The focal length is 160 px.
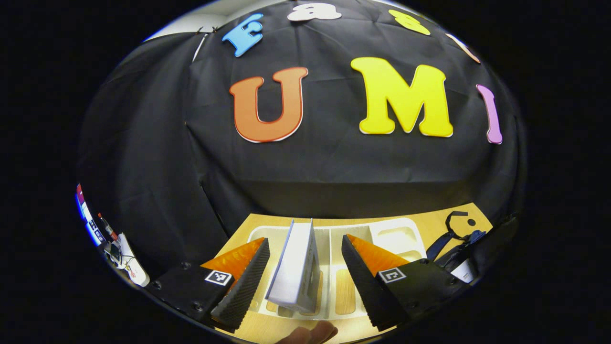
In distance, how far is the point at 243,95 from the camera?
433 mm

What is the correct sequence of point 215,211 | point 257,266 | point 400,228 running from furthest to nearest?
1. point 215,211
2. point 400,228
3. point 257,266

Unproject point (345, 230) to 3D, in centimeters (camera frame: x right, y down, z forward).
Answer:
(7.9, 12.4, 26.6)

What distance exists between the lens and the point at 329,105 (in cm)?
40.5

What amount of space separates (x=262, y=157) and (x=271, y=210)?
9.74 inches

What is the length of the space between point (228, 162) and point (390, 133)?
0.584 meters

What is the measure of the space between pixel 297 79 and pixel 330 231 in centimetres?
48.2

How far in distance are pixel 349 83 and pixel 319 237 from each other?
473 millimetres

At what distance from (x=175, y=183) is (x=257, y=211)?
1.356ft

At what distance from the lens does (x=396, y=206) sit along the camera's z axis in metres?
0.467

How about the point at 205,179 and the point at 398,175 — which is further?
the point at 205,179

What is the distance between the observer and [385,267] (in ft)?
0.236

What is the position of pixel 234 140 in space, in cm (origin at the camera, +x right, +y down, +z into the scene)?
(-25.8, -13.9, 50.0)

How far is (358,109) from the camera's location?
39.1cm

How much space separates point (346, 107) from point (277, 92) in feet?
0.740

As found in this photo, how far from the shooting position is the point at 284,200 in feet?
1.815

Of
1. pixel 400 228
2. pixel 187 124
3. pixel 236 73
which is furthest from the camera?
pixel 187 124

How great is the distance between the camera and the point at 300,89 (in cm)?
39.9

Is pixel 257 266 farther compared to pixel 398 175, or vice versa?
pixel 398 175

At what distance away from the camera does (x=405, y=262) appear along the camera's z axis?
2.85 inches

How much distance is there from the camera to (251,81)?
0.411 meters

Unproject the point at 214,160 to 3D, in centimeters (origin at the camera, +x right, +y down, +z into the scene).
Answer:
(-38.1, -6.6, 55.4)

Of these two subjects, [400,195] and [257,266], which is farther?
[400,195]
